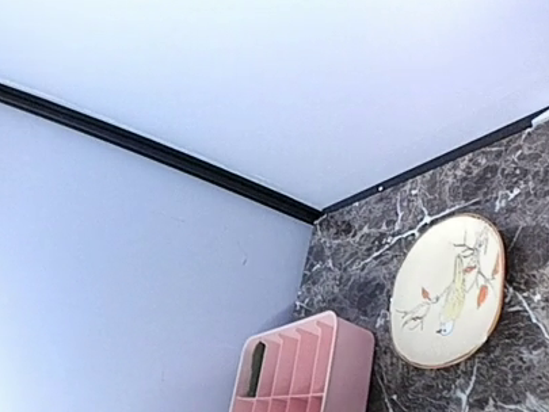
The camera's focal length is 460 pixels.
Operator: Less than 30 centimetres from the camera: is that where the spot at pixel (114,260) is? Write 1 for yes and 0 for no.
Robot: 0
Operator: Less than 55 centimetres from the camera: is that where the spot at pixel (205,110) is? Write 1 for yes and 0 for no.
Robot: 0
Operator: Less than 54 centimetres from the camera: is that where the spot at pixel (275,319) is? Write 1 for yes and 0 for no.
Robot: 0
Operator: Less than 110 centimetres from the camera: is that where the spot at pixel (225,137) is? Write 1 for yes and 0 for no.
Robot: 1
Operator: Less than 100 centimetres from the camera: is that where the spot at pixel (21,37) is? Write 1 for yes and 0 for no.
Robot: 1
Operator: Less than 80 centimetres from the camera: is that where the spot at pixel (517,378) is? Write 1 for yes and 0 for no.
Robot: 1
